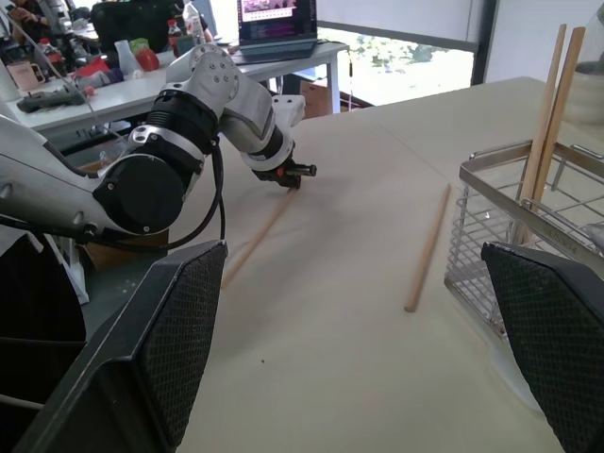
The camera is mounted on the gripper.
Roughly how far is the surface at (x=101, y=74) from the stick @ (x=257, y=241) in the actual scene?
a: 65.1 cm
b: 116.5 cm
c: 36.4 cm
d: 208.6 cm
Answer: b
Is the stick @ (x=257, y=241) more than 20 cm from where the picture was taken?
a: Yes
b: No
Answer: a
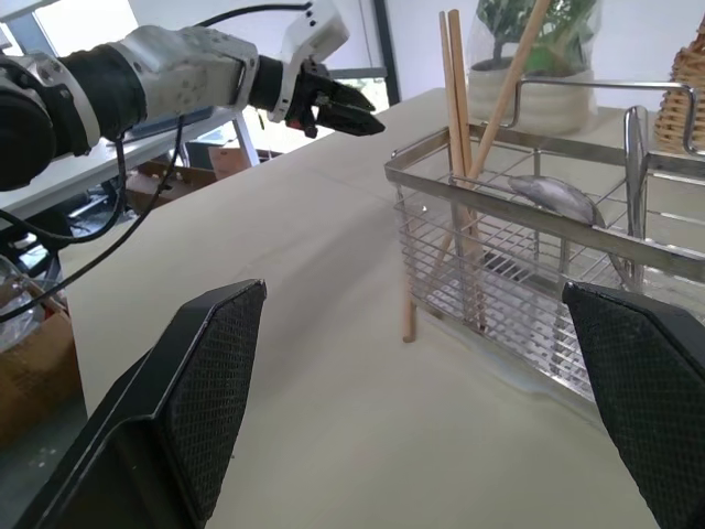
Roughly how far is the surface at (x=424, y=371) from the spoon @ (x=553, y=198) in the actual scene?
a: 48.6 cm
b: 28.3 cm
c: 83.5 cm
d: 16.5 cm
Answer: d
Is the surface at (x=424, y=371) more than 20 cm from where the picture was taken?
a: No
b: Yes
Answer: b
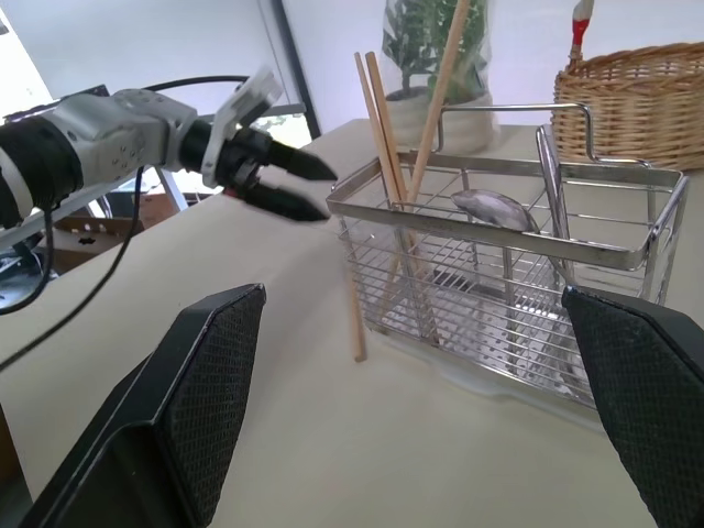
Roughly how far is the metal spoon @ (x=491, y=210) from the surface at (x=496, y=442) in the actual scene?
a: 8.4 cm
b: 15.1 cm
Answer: b
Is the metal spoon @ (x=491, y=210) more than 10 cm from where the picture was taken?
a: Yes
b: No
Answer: a
